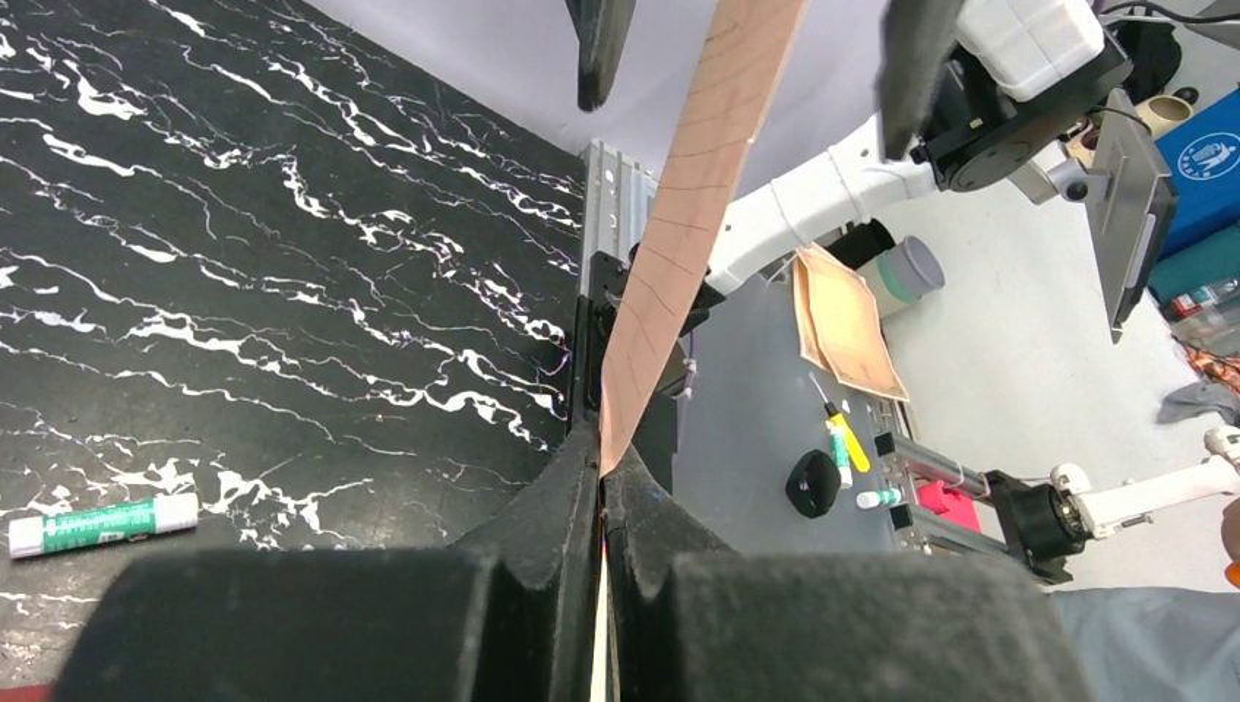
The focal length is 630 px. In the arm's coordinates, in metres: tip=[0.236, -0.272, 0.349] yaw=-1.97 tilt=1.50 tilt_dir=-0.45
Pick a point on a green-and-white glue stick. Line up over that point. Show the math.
Green-and-white glue stick: at (40, 534)
Spot straight below the gripper: (273, 647)
Error right in the picture: about -0.127 m
Error up in the picture: about 0.038 m
Picture right, in the arm's axes = (cos(yaw), sin(yaw)) = (cos(-1.97), sin(-1.97)) = (-0.389, -0.921)
Picture up, in the arm's axes = (-sin(yaw), cos(yaw)) = (0.921, -0.389)
Move = error right * picture right + error up * picture up = -0.127 * (-0.389, -0.921) + 0.038 * (0.921, -0.389) = (0.084, 0.102) m
Goal = tip + move = (0.236, -0.272) + (0.084, 0.102) = (0.320, -0.170) m
Distance to move = sqrt(0.084^2 + 0.102^2) = 0.132 m
Lined up before the move (within 0.02 m)? 0.132 >= 0.02, so no
